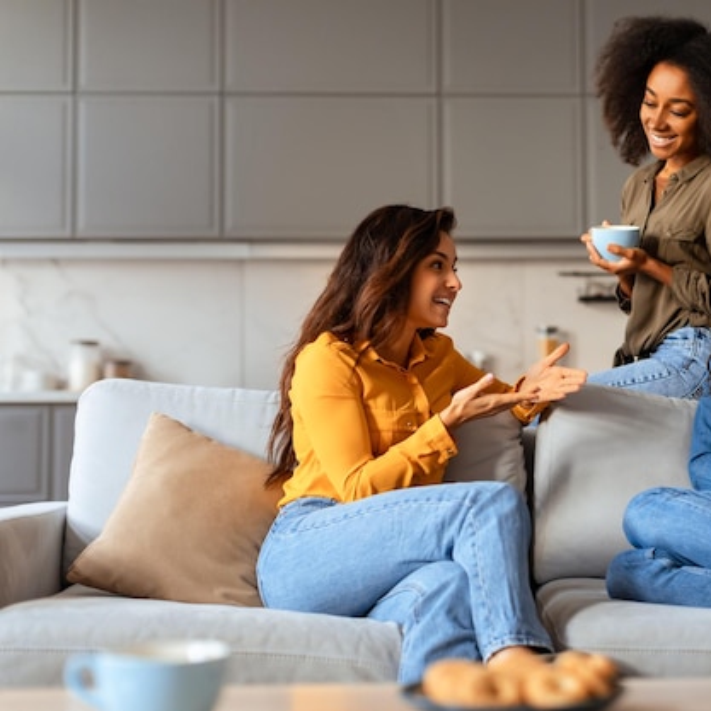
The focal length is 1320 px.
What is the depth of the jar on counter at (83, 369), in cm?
541.4
